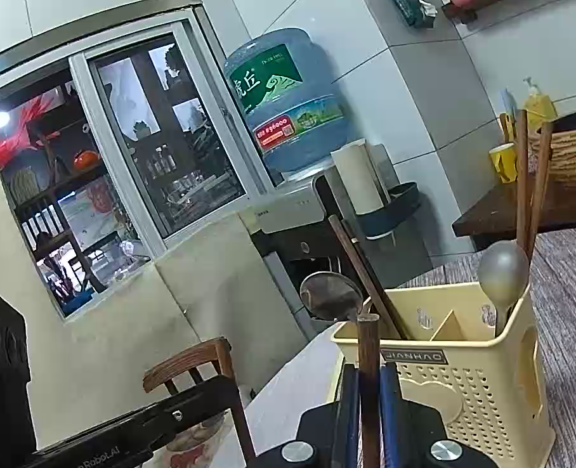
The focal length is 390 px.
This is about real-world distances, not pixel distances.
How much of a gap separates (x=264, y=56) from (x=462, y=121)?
57.5cm

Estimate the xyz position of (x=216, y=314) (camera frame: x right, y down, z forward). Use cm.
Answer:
(-21.2, 22.5, 109.9)

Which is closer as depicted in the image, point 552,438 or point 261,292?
point 552,438

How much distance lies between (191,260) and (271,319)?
1.005 ft

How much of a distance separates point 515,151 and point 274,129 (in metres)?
0.682

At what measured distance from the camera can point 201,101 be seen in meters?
1.224

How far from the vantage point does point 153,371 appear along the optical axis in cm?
90.5

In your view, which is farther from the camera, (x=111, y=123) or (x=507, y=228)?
(x=111, y=123)

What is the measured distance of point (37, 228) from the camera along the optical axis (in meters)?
1.032

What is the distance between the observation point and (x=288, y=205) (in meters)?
1.009

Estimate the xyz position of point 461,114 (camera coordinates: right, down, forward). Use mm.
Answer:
(481, -357, 1009)

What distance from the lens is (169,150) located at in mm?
1187

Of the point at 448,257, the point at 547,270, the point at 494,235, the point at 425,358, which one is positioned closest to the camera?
the point at 425,358

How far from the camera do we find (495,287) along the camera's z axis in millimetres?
214

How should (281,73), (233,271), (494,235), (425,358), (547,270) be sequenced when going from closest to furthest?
1. (425,358)
2. (547,270)
3. (494,235)
4. (281,73)
5. (233,271)

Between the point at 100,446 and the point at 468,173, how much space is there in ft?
3.486

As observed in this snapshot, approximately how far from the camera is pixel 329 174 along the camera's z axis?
0.934 meters

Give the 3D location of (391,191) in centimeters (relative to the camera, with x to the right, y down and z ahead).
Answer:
(27.2, -11.5, 100.9)

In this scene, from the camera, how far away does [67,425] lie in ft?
2.687

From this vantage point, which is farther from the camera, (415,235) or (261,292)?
(261,292)

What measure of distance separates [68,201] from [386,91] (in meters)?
0.993

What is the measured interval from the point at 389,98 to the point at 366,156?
8.44 inches

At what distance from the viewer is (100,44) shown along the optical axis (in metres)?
1.018
